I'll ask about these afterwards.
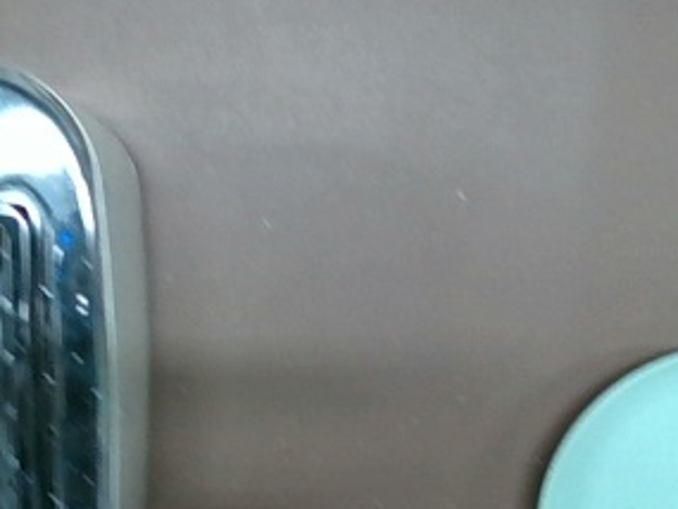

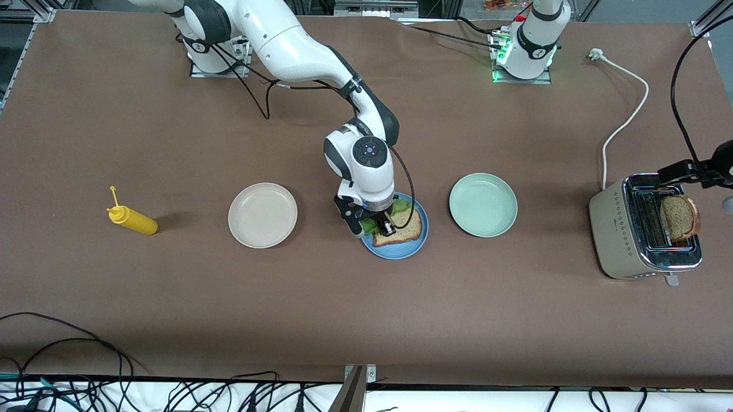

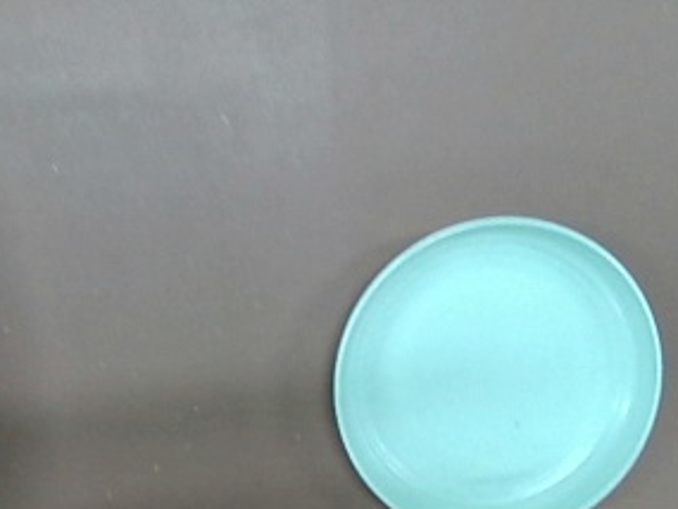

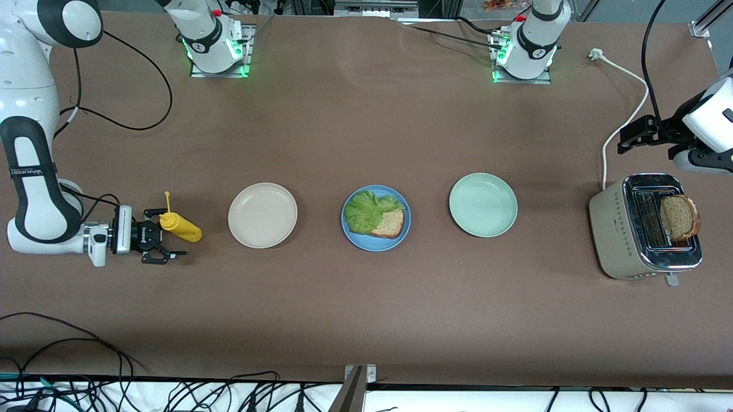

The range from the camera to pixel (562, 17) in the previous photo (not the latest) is 23.2 inches.
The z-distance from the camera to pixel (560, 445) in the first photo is 21.0 inches.
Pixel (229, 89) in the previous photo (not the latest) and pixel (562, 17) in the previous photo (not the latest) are 7.9 inches apart.
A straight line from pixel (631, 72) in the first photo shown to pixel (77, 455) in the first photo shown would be 14.3 inches long.
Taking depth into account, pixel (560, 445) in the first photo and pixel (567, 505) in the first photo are 1.3 inches apart.
